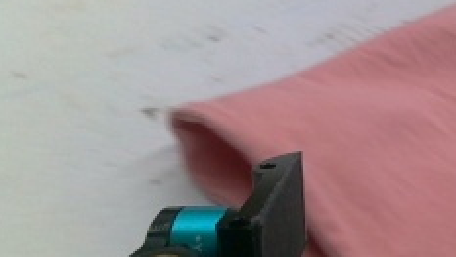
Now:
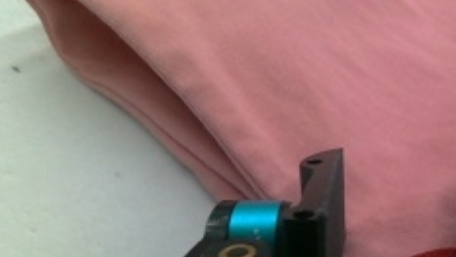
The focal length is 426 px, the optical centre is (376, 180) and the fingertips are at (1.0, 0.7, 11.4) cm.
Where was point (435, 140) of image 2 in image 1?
out of view
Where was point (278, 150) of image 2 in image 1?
[358, 242]
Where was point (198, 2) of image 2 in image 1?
[297, 134]
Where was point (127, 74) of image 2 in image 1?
[240, 188]
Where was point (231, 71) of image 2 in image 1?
[323, 185]
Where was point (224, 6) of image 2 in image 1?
[313, 137]
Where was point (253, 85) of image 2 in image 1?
[336, 196]
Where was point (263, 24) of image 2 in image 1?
[340, 151]
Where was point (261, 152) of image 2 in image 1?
[348, 242]
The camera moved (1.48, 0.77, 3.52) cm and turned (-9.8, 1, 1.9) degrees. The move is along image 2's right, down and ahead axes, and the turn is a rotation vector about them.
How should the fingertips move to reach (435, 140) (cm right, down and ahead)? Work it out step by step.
Same point in image 1: out of view, so can't triangulate
Depth ≈ 14.1 cm
Right of the camera = (x − centre x) × depth ÷ focal length = (435 − 376) × 14.1 ÷ 426 = 2.0 cm
Down from the camera = (y − centre y) × depth ÷ focal length = (140 − 180) × 14.1 ÷ 426 = -1.3 cm
From the fingertips = (right, down, depth) − fingertips = (2.0, -1.3, 14.1) − (1.0, 0.7, 11.4) = (1.0, -2.0, 2.7) cm
Is that point where the fingertips would close? no
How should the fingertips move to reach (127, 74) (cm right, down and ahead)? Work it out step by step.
Same point in image 1: (240, 188)
Lens distortion: small
Without the rotation = (240, 188) rotated by (9.8, -1, -1.9) degrees = (229, 119)
Shift in x = 229 − 127 = 102 px
Pixels from centre = 229 − 376 = -147 px
Depth = (focal length × move right − pixels from centre × move ahead) ÷ shift = (426 × 1.48 − (-147) × 3.52) ÷ 102 = (630.48 − (-517.44)) ÷ 102 = 1147.92 ÷ 102 = 11.3 cm
Right of the camera = (x − centre x) × depth ÷ focal length = (127 − 376) × 11.3 ÷ 426 = -6.6 cm
Down from the camera = (y − centre y) × depth ÷ focal length = (74 − 180) × 11.3 ÷ 426 = -2.8 cm
From the fingertips = (right, down, depth) − fingertips = (-6.6, -2.8, 11.3) − (1.0, 0.7, 11.4) = (-7.6, -3.5, -0.1) cm
Is that point where the fingertips would close? no
